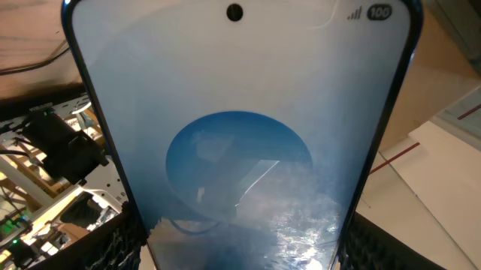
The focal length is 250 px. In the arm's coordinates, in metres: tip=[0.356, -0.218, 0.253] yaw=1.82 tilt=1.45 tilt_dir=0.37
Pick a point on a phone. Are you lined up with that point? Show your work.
Phone: at (243, 87)
Going straight down, the gripper lands at: (239, 221)
Error right in the image: about 0.038 m
Error up in the image: about 0.015 m
Image right, in the arm's axes = (cos(yaw), sin(yaw)) = (cos(1.82), sin(1.82)) = (-0.247, 0.969)
Image up, in the arm's axes = (-sin(yaw), cos(yaw)) = (-0.969, -0.247)
Move = error right * image right + error up * image up = 0.038 * (-0.247, 0.969) + 0.015 * (-0.969, -0.247) = (-0.024, 0.033) m
Goal = tip + move = (0.356, -0.218) + (-0.024, 0.033) = (0.332, -0.185) m
Length of the move = sqrt((-0.024)^2 + 0.033^2) = 0.041 m
Lined up (within 0.02 m)? 0.041 >= 0.02, so no
